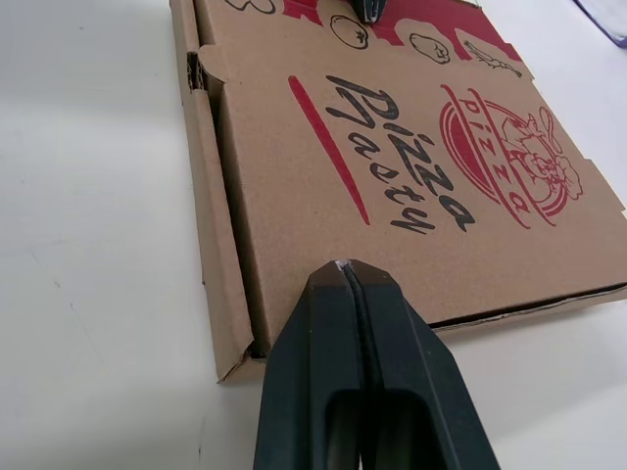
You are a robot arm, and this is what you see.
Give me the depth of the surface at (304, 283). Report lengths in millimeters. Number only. 98
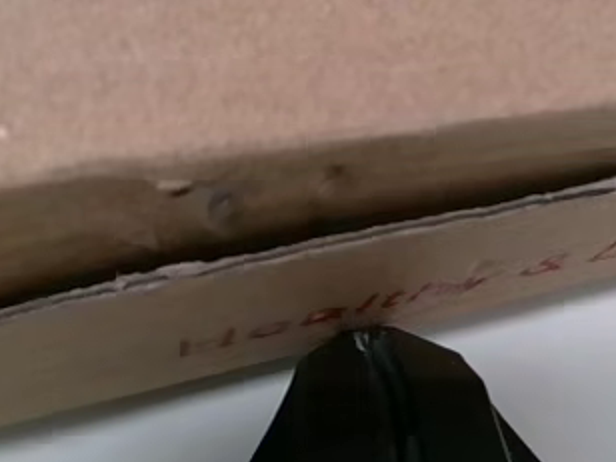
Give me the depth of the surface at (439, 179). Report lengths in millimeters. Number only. 65
